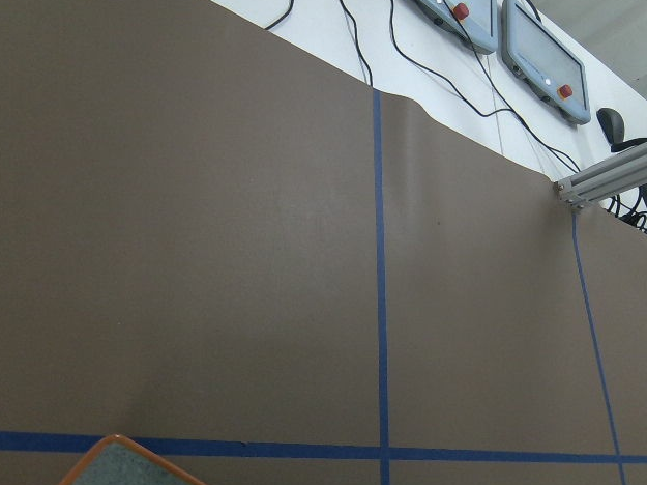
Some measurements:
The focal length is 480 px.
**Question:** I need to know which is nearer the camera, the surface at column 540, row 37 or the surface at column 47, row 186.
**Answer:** surface at column 47, row 186

